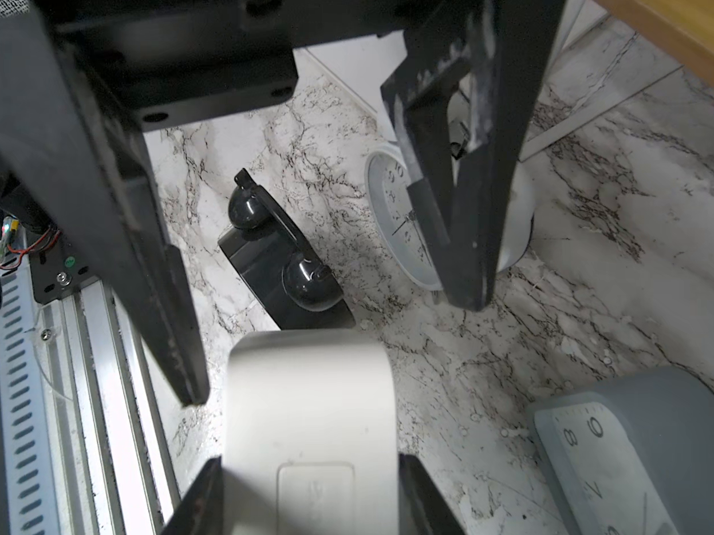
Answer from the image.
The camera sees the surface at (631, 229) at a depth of 33.8 cm.
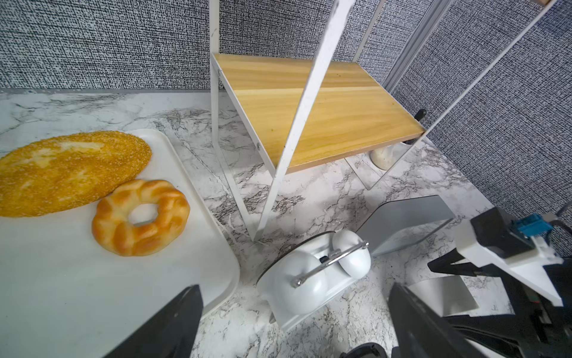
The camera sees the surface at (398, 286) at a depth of 8.9 cm.
